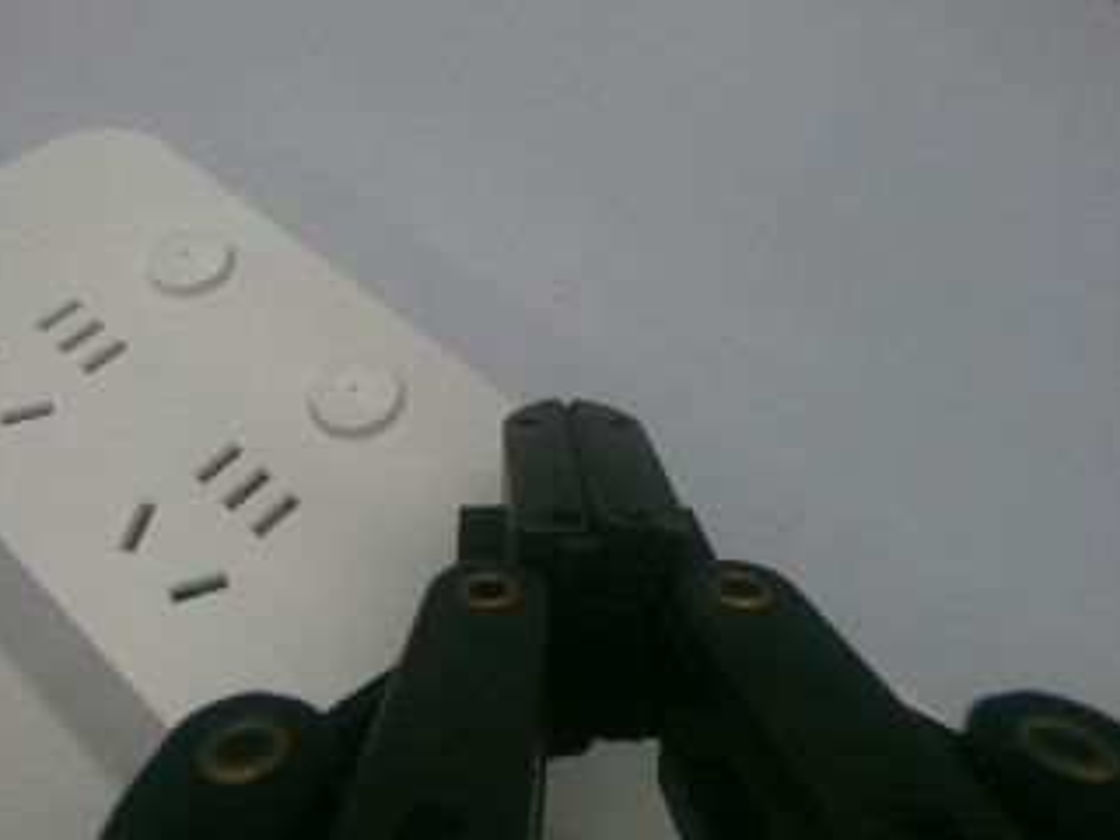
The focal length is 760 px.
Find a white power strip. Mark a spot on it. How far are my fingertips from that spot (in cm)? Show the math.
Where the fingertips would meet: at (542, 464), depth: about 11.2 cm
White power strip: at (211, 439), depth: about 11.6 cm
Forward = object depth - fingertip depth = 11.6 - 11.2 = 0.4 cm
Right of the fingertips: about -5.0 cm
Down from the fingertips: about -0.4 cm
Total distance = sqrt(forward^2 + right^2 + down^2) = sqrt(0.4^2 + (-5.0)^2 + (-0.4)^2) = 5.0 cm
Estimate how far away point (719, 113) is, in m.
0.21
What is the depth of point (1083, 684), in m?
0.13
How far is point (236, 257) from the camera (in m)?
0.14
